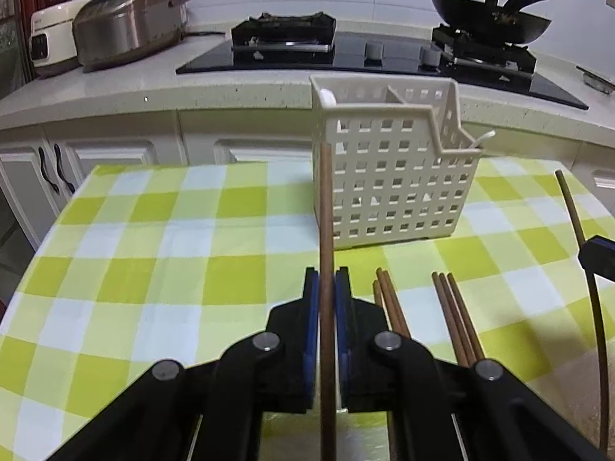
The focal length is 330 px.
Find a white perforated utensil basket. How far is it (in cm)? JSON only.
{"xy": [392, 178], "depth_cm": 26.9}
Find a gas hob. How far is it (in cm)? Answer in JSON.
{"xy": [283, 33], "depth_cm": 60.4}
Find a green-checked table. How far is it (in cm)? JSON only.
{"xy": [159, 273], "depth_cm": 27.7}
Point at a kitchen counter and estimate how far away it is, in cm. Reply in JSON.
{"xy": [117, 87], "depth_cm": 46.9}
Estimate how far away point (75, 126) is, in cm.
50.4
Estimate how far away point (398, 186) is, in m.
0.276
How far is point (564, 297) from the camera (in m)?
0.257
